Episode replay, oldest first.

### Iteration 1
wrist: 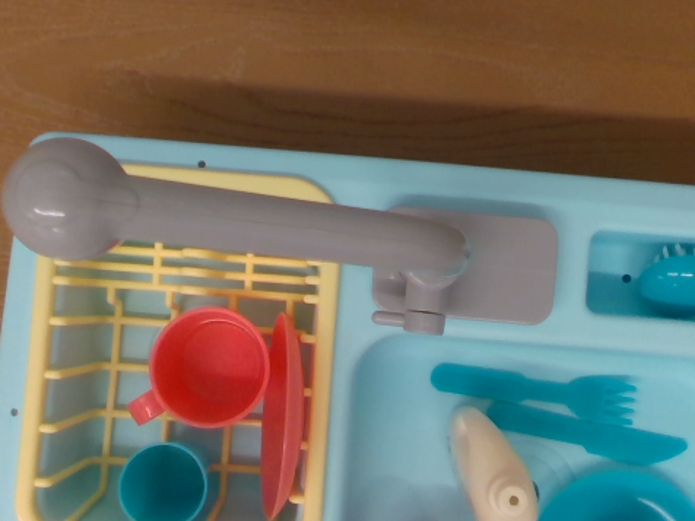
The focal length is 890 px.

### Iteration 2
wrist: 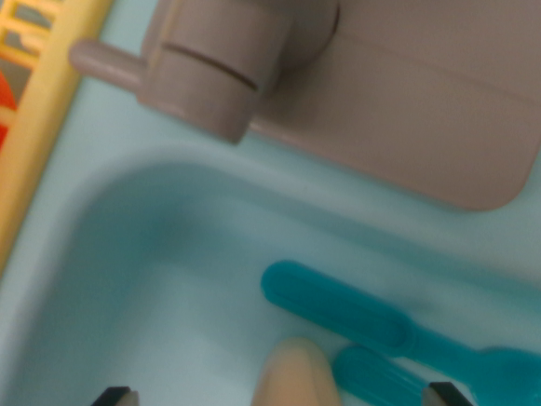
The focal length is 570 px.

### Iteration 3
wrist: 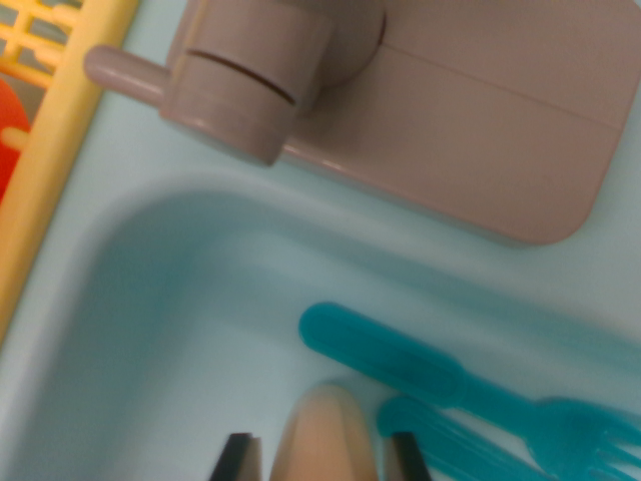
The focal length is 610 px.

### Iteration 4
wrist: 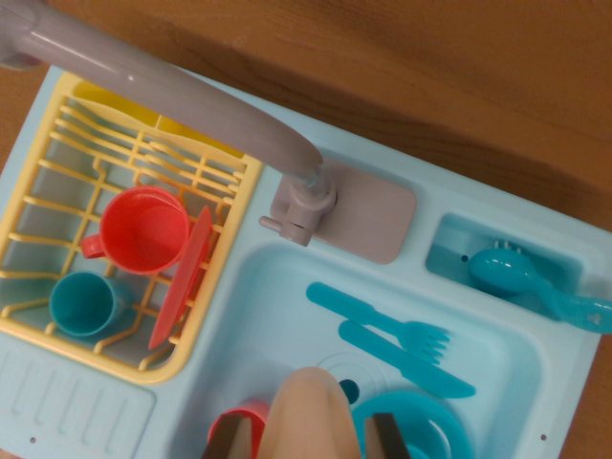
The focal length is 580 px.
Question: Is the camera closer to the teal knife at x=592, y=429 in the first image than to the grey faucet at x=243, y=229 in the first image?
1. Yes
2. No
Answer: 2

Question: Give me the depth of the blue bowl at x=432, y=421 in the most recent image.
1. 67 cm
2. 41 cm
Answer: 2

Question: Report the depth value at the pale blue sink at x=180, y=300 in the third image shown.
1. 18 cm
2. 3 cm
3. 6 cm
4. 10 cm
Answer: 1

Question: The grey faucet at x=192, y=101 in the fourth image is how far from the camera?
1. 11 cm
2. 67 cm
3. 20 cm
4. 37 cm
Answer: 3

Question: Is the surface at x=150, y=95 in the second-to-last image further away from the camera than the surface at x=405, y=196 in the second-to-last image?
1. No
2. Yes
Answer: 1

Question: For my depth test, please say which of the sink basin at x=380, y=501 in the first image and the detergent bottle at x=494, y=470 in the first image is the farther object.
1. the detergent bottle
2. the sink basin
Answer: 2

